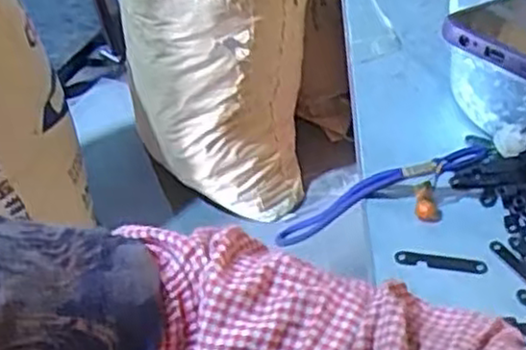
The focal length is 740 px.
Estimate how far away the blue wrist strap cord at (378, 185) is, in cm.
46.2
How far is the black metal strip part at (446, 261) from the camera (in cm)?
42.9
